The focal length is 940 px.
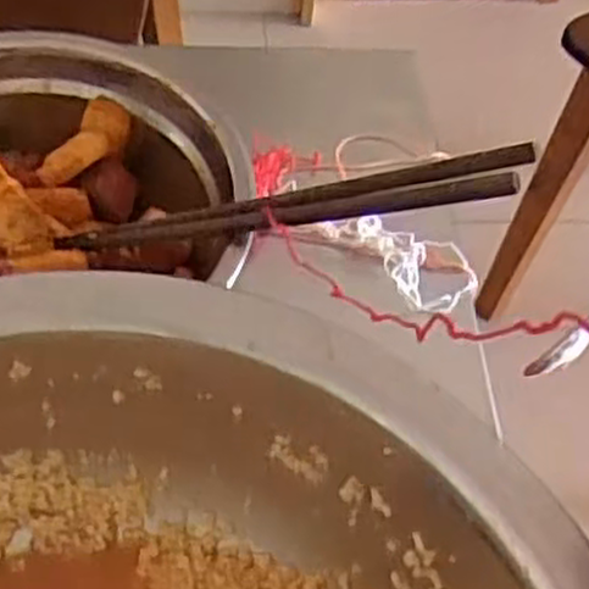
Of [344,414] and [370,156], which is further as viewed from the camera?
[370,156]

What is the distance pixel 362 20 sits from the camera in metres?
1.504

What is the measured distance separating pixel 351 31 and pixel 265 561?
1.276 meters

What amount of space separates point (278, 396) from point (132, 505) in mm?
81

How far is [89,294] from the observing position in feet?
1.053

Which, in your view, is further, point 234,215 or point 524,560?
point 234,215

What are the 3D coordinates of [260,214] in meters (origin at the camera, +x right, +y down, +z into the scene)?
(-0.014, -0.032, 0.375)

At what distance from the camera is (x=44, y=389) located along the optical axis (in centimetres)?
33.0

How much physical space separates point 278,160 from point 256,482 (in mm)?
193

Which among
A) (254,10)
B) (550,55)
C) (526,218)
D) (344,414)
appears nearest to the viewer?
(344,414)

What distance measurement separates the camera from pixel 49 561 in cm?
35.0

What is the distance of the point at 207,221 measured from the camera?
0.386 metres

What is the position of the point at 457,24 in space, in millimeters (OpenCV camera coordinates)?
(258, -428, 1543)

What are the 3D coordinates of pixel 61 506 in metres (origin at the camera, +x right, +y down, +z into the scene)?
(-0.089, 0.081, 0.352)

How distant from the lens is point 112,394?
33.4 centimetres

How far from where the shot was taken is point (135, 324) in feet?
1.054

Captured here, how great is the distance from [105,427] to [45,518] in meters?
0.044

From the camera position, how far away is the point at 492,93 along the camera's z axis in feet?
5.288

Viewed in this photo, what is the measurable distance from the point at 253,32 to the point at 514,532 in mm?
1282

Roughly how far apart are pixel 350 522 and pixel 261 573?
4.3cm

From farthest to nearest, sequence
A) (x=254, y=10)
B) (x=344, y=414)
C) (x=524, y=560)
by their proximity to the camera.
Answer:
(x=254, y=10) → (x=344, y=414) → (x=524, y=560)

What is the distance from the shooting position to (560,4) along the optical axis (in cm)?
157.4
